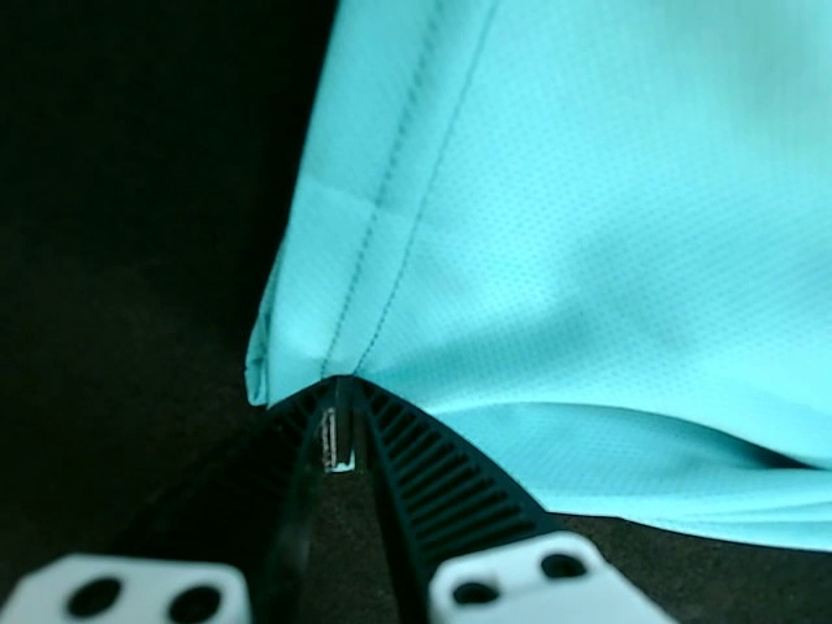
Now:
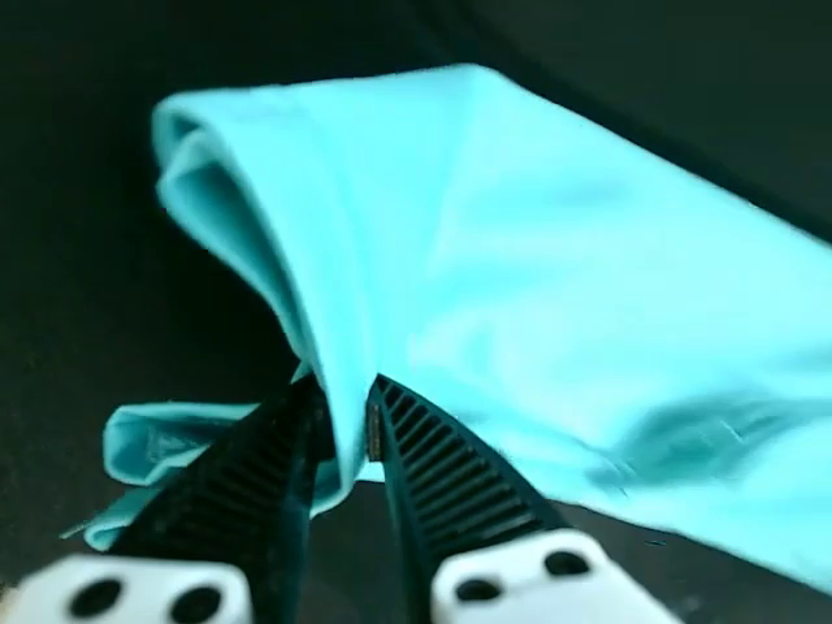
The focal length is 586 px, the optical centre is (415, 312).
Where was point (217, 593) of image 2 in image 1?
on the gripper
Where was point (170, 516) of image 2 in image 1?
on the gripper
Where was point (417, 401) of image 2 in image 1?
on the gripper
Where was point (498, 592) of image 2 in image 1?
on the gripper
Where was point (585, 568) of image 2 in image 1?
on the gripper
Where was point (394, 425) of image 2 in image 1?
on the gripper
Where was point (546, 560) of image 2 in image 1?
on the gripper
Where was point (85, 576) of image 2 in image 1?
on the gripper
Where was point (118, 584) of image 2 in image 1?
on the gripper
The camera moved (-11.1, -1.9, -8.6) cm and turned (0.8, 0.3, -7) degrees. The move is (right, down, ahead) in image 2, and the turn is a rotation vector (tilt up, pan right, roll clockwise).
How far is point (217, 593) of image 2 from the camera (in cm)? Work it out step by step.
Same point in image 1: it moves with the camera, so can't triangulate
Depth by eye ≈ 7.1 cm
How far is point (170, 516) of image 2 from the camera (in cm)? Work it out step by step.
Same point in image 1: it moves with the camera, so can't triangulate
Depth by eye ≈ 8.4 cm
